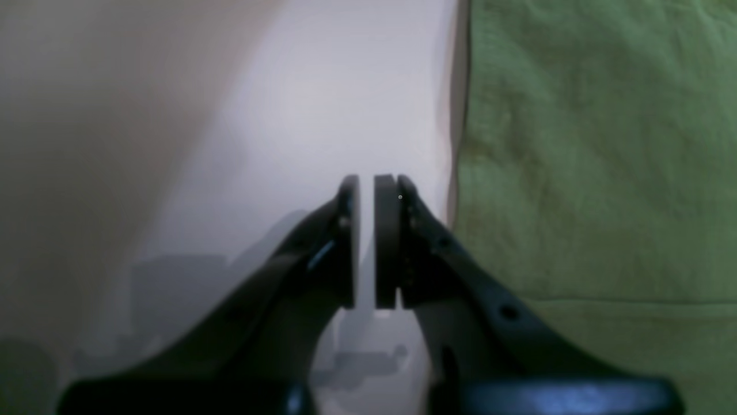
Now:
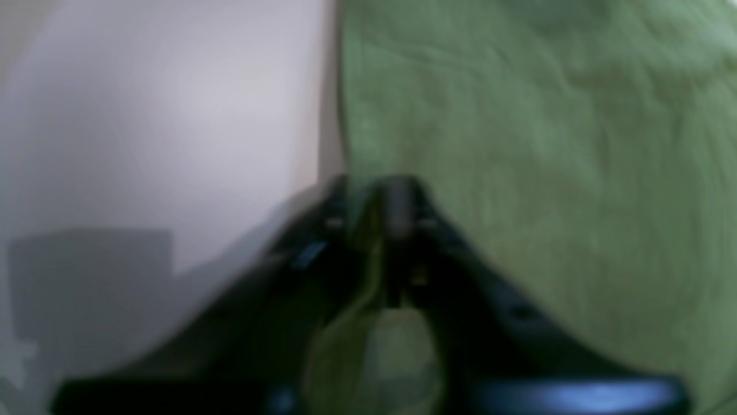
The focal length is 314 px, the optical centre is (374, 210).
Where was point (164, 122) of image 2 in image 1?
[372, 43]
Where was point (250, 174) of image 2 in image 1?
[420, 73]
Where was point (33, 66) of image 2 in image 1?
[303, 15]
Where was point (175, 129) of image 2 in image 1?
[377, 47]
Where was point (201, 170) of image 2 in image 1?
[392, 72]
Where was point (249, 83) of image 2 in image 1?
[420, 16]
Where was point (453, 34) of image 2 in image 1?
out of view
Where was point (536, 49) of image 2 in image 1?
out of view
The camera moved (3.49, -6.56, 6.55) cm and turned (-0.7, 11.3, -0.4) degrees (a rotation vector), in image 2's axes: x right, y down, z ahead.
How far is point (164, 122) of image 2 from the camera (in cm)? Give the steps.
Match in image 1: (372, 43)
Lens distortion: small
Corrected for the turn = (372, 43) rotated by (0.7, -11.3, 0.4) degrees = (310, 34)
Disparity in x = 310 - 164 = 146 px
Pixels from centre = 310 - 374 = -64 px
Depth = (focal length × move right - pixels from centre × move ahead) / disparity = (314 × 3.49 - (-64) × 6.55) / 146 = (1095.86 - (-419.2)) / 146 = 1515.06 / 146 = 10.4 cm
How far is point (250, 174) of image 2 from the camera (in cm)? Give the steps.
Match in image 1: (420, 73)
Lens distortion: small
Corrected for the turn = (420, 73) rotated by (0.7, -11.3, 0.4) degrees = (359, 70)
Disparity in x = 359 - 250 = 109 px
Pixels from centre = 359 - 374 = -15 px
Depth = (focal length × move right - pixels from centre × move ahead) / disparity = (314 × 3.49 - (-15) × 6.55) / 109 = (1095.86 - (-98.25)) / 109 = 1194.11 / 109 = 11.0 cm
